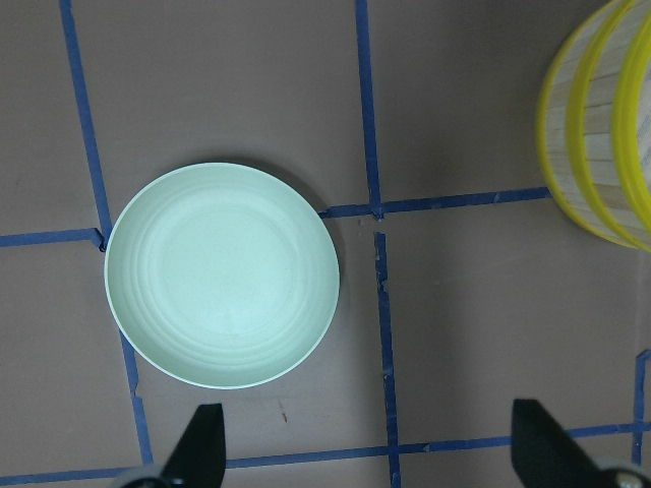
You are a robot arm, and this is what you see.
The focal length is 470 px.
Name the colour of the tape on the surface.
Dark blue
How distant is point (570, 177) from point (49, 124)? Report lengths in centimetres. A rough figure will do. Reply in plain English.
Taking depth into account, point (49, 124) and point (570, 177) are 43 cm apart.
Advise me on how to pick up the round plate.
Grip it by the rim and keep it level as you lift.
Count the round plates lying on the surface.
There is one round plate.
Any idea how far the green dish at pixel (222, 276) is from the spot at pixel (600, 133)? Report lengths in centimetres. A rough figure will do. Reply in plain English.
Between the green dish at pixel (222, 276) and the spot at pixel (600, 133), the distance is 32 cm.
